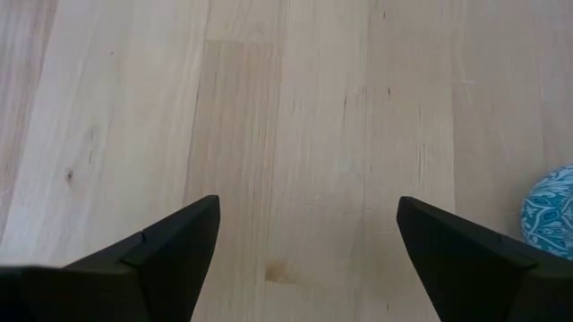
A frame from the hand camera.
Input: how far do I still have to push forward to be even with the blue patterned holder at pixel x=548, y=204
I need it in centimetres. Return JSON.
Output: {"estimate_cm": 1.8}
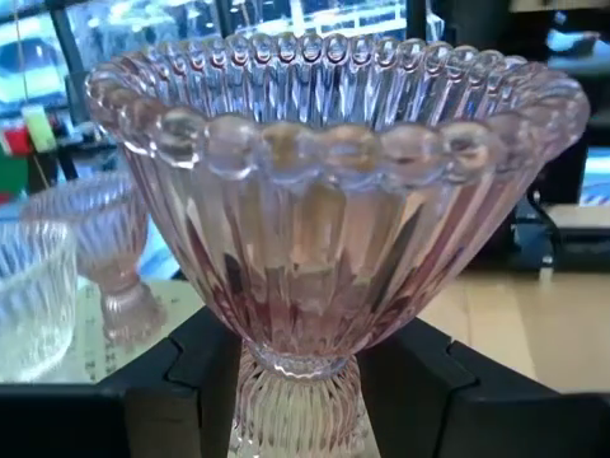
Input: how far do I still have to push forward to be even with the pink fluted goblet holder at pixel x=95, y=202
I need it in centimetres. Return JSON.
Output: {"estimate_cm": 10.7}
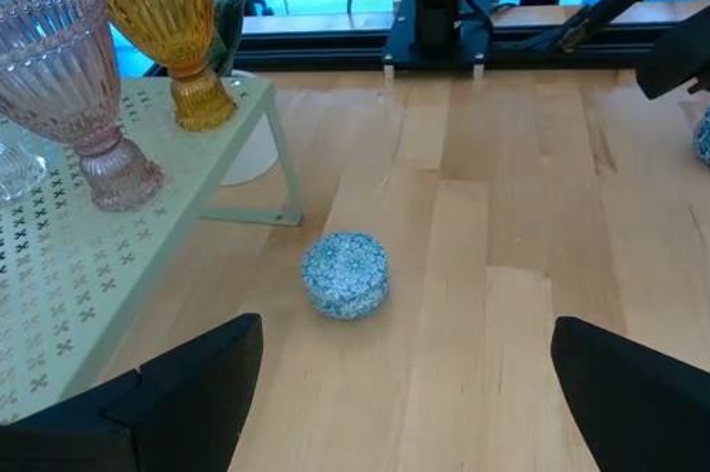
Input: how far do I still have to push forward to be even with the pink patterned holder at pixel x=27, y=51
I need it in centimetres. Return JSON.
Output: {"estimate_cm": 8.9}
